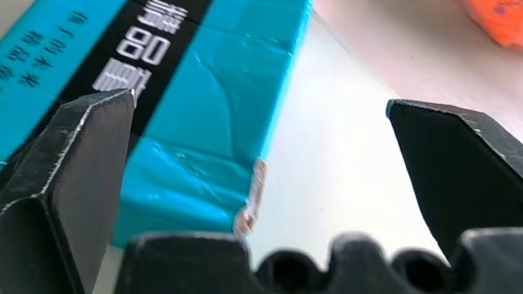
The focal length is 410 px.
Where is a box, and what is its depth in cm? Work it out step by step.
Pixel: (181, 6)
Edge pixels: (15, 23), (282, 98)
Span in pixels = √((282 − 15)² + (98 − 23)²) = 277 px
Real span ≈ 10.7 cm
Distance = focal length × real span ÷ span in pixels = 410 × 10.7 ÷ 277 = 15.8 cm
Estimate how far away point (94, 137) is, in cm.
7.3
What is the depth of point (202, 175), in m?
0.128
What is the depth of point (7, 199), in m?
0.056
